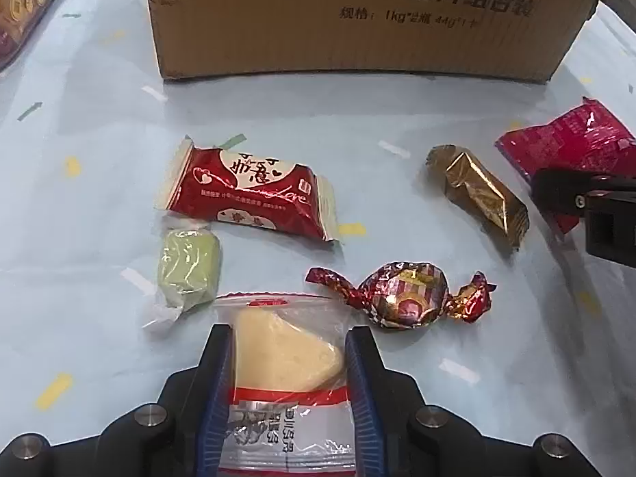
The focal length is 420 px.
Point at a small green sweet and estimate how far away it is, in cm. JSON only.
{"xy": [190, 252], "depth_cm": 13.7}
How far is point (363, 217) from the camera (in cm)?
15.8
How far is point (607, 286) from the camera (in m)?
0.148
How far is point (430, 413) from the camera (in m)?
0.074
